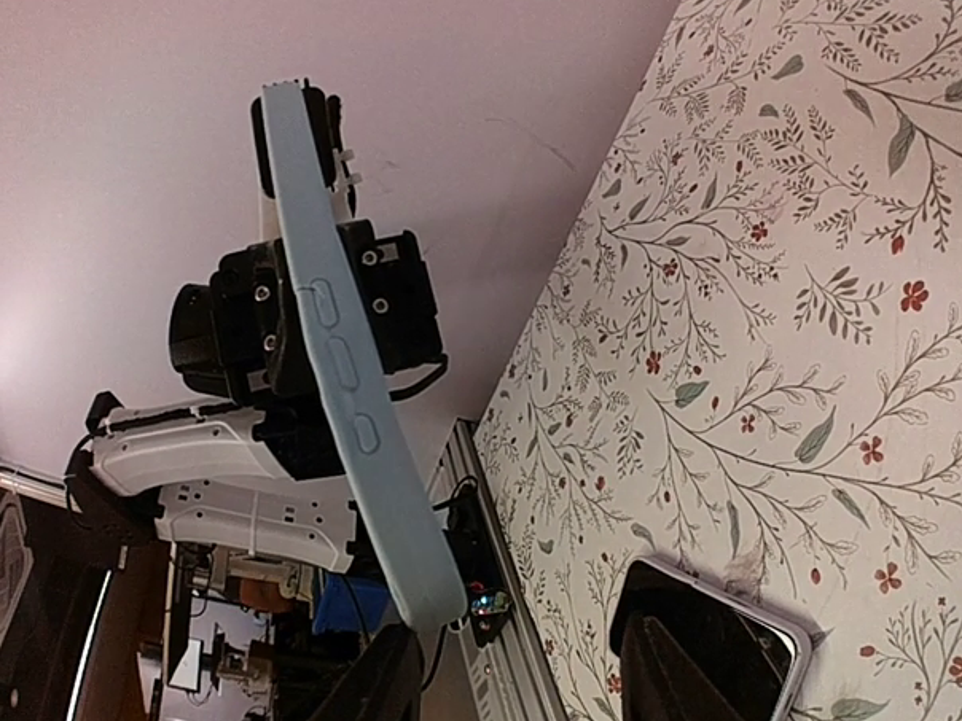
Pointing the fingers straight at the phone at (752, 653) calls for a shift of 4.9 inches right and 5.8 inches down.
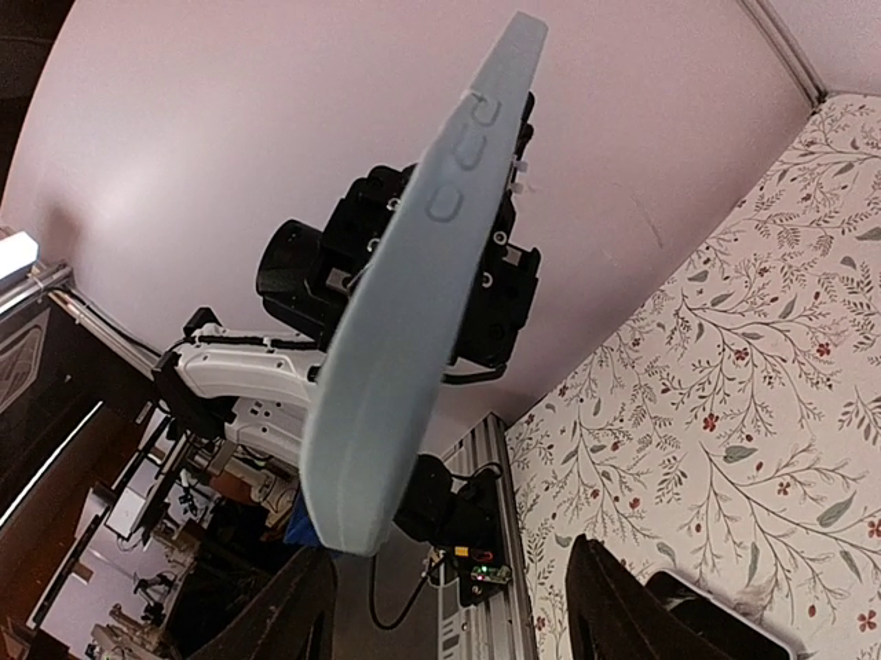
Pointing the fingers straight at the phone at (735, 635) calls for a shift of 7.8 inches right and 7.8 inches down.
